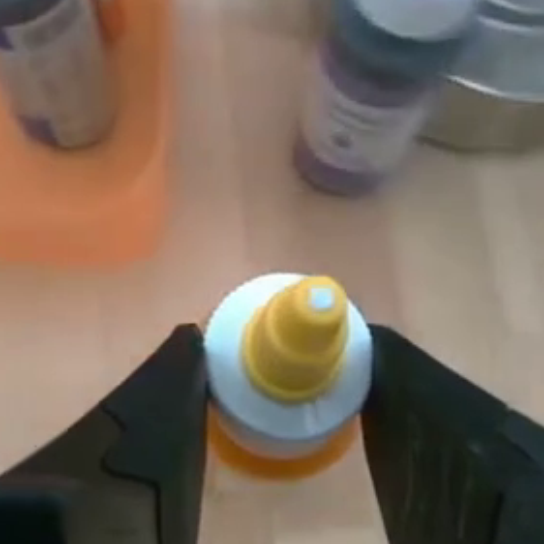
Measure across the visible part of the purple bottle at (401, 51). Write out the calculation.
Physical size ≈ 3.0 cm
Edges: (329, 20), (448, 72)
Size in the image = √((448 − 329)² + (72 − 20)²) = 130 px
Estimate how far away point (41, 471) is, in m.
0.062
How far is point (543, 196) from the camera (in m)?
0.211
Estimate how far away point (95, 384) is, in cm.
19.3
